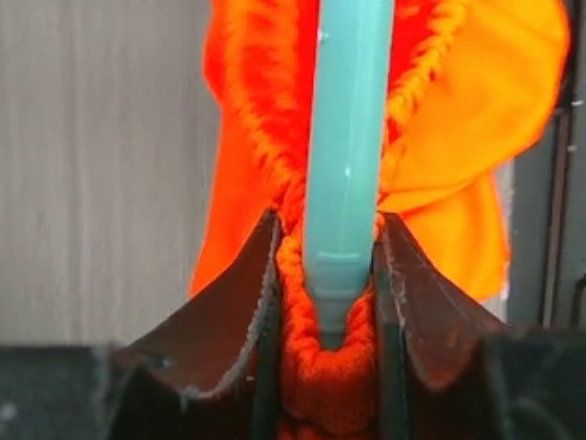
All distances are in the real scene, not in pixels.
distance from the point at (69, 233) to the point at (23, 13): 118 mm.
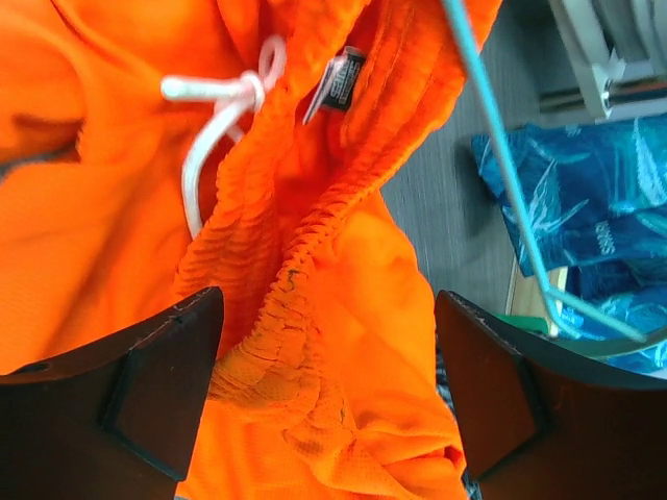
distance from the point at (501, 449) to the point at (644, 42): 391 mm.
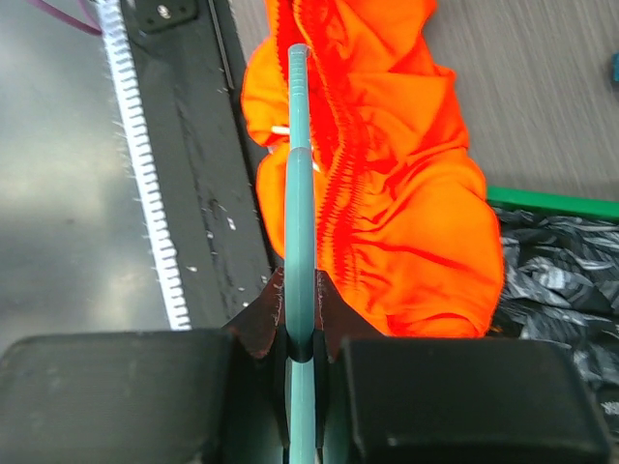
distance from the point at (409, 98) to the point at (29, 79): 443 mm.
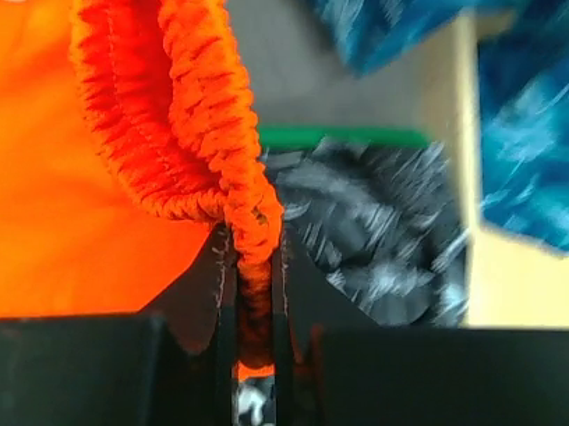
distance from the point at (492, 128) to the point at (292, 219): 259 mm.
